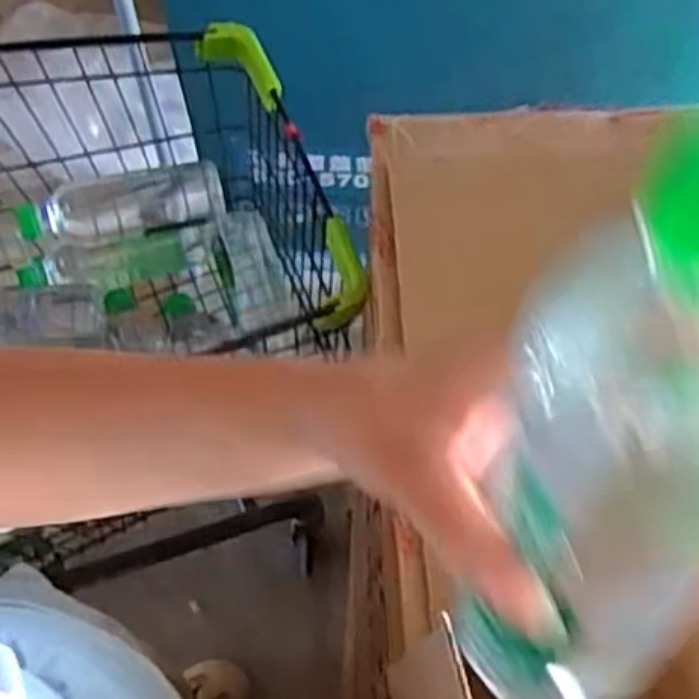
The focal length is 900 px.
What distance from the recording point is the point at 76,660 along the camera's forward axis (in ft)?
1.560

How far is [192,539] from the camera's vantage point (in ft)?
3.570

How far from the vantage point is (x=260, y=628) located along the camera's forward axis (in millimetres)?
1283

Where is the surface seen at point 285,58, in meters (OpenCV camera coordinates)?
(-0.071, -0.323, 1.051)

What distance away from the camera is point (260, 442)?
30.9cm

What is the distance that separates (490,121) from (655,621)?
0.523 meters

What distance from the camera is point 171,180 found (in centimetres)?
93.8

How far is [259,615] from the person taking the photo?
1299 mm

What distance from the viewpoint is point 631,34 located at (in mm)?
991

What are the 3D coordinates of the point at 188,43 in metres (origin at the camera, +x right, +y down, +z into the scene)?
(-0.141, -0.268, 0.834)

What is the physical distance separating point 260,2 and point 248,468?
795mm

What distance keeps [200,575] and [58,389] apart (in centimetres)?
104.1

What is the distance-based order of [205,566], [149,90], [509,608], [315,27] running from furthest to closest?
1. [205,566]
2. [315,27]
3. [149,90]
4. [509,608]

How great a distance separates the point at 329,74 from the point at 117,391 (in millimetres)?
792

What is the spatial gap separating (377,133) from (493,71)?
387mm

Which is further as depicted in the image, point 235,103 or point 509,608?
point 235,103

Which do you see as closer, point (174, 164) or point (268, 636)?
point (174, 164)

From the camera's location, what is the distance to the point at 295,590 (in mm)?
1314

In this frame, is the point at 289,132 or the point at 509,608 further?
the point at 289,132

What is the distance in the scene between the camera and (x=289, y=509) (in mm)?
1221

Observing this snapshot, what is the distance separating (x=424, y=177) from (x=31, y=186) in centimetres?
43.1

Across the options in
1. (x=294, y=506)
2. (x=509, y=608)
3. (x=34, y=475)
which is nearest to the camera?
(x=509, y=608)

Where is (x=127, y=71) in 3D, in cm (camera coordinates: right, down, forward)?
(-19.8, -24.6, 84.7)
